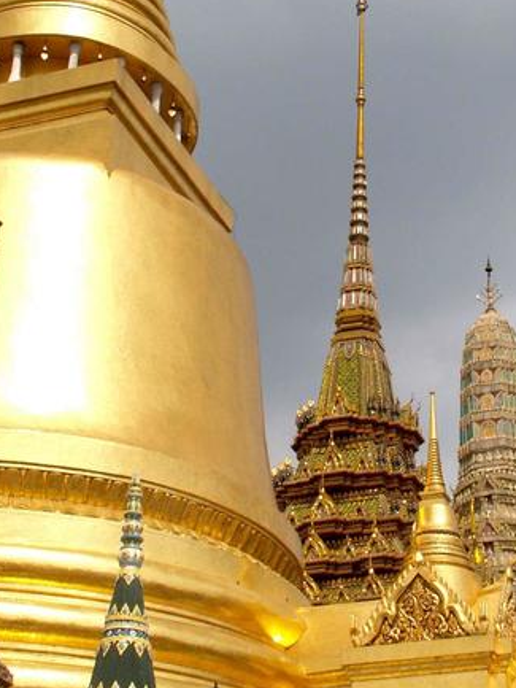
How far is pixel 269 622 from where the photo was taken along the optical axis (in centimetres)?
1212

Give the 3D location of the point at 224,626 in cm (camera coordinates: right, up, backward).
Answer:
(-23, -203, -1159)

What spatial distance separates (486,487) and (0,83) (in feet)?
72.8

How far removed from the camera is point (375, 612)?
12245 millimetres

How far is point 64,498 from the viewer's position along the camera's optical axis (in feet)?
37.8

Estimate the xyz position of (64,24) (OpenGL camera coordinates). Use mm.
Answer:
(-1830, 3009, -14816)

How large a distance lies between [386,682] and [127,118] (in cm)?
547

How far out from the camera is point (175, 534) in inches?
472

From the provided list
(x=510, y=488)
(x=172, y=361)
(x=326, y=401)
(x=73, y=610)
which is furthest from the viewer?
(x=510, y=488)

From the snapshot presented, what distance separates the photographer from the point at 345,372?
28.8 m

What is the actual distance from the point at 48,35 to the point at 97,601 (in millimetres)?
6038

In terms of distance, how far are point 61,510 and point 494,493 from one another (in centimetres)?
2420

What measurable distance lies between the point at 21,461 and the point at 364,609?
302 centimetres

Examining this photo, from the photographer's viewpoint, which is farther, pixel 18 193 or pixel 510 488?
pixel 510 488

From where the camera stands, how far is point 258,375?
14.6 meters

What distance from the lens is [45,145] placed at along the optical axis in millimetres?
13722

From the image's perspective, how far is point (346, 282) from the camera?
30558 mm

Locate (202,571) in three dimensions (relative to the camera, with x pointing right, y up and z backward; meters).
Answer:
(-0.41, -1.67, -11.87)

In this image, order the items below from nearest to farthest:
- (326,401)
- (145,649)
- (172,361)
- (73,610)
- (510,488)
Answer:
1. (145,649)
2. (73,610)
3. (172,361)
4. (326,401)
5. (510,488)

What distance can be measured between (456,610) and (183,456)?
2395mm

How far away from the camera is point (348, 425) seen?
2775cm

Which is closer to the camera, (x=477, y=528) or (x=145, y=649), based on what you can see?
(x=145, y=649)

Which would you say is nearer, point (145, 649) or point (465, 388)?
point (145, 649)
